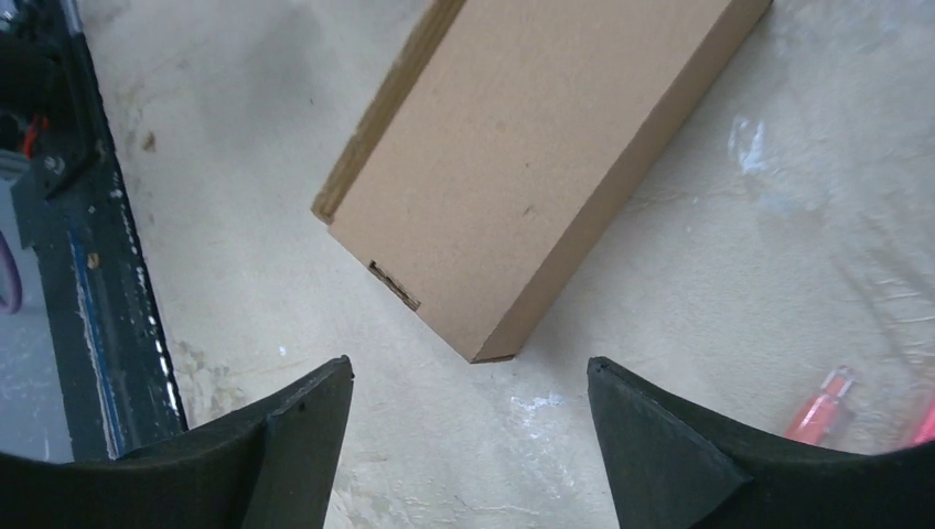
(1) What distance is the box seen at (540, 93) from the camera at? Use cm.
Solution: 17.4
(2) How far across, left or right, is the box from the jaws? Use cm. Use signs: + is right.
Solution: 2.6
